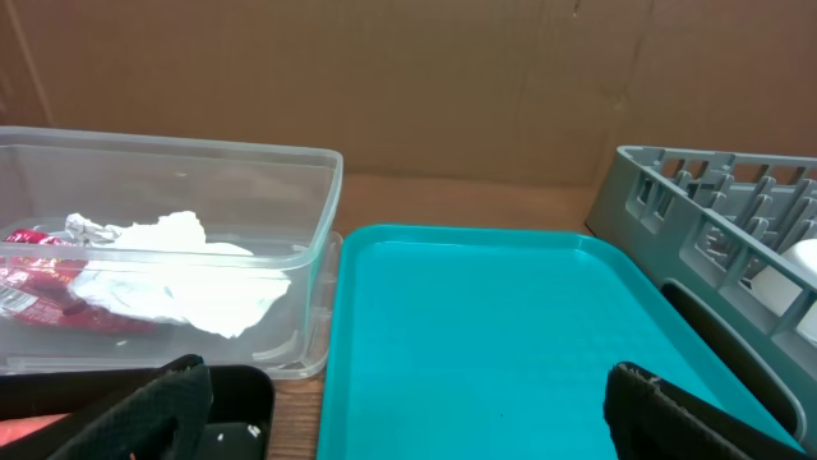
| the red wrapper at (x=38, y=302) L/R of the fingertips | left |
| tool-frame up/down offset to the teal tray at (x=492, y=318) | down 15 centimeters |
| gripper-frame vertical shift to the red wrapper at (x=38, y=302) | down 9 centimeters |
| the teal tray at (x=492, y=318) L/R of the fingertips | right |
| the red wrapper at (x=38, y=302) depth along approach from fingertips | 15 centimeters |
